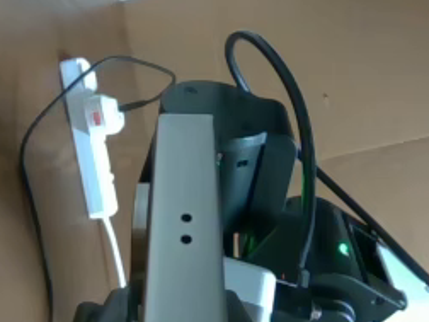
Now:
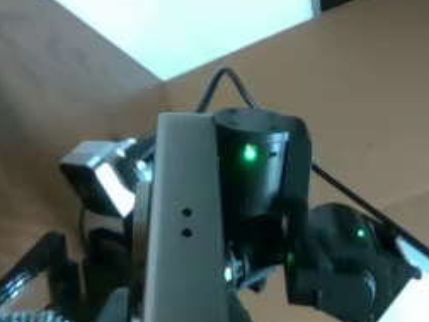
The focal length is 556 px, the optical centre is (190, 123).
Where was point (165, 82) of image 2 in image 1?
[124, 1]
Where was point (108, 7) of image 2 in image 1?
out of view
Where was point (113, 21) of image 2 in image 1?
out of view
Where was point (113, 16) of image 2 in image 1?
out of view
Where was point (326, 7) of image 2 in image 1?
out of view
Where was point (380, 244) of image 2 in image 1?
moved
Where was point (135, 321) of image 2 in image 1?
on the gripper
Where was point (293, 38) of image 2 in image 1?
out of view
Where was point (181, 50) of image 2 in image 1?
out of view
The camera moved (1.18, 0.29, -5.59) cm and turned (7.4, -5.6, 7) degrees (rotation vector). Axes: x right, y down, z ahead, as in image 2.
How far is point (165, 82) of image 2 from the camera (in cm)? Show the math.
Match in image 1: (124, 1)
Lens distortion: small
Without the rotation = (124, 1) rotated by (-7.4, 5.6, -7) degrees = (170, 81)
Parallax in x = 170 - 165 = 5 px, too small to triangulate
Estimated depth ≈ 127.3 cm
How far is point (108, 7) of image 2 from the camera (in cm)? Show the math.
Match in image 1: out of view, so can't triangulate
Estimated depth ≈ 87.2 cm
